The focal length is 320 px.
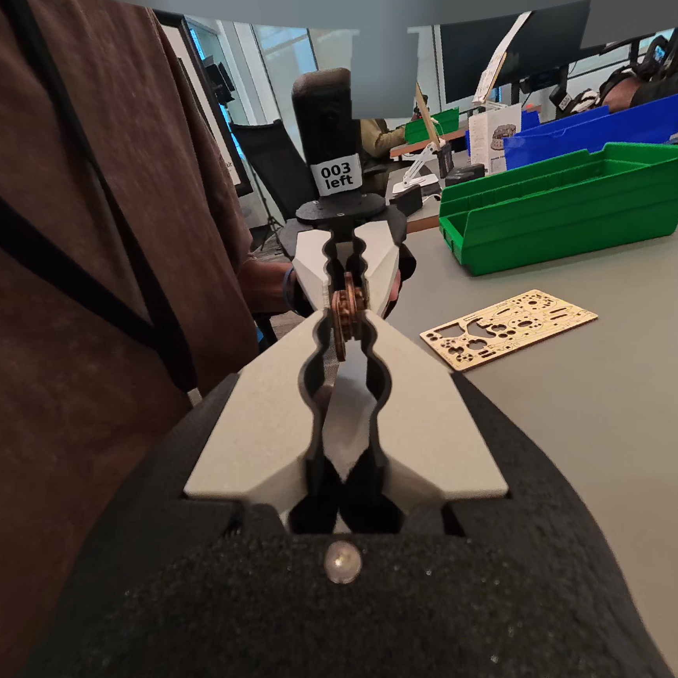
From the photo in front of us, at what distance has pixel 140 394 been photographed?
228mm

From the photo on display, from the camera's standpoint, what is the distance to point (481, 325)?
14.57 inches

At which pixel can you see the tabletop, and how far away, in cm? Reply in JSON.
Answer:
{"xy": [582, 415], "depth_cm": 24.1}

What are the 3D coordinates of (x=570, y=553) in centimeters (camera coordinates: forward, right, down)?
(5.2, 4.0, 3.7)

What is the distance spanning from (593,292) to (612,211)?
0.14 metres

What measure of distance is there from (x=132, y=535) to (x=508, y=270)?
530mm

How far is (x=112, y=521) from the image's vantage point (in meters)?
0.06

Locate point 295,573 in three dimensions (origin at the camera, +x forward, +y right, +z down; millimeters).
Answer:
(48, -6, 36)

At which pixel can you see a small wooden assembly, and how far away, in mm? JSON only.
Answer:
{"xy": [346, 316], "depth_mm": 154}

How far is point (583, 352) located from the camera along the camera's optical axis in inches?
11.59

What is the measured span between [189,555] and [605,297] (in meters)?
0.45

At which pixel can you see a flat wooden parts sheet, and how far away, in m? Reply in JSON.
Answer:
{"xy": [510, 333], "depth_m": 0.347}

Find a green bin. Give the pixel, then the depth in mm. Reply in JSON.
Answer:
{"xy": [574, 216], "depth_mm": 417}

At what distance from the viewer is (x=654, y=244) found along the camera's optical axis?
415 mm

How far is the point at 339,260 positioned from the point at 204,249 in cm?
12.2

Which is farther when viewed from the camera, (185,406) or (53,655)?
(185,406)

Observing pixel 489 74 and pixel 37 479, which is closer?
pixel 37 479

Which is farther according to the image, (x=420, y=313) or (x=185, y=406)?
(x=420, y=313)

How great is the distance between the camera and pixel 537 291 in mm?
395

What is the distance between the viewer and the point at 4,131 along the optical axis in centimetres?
16.6

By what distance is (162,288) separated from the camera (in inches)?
9.63
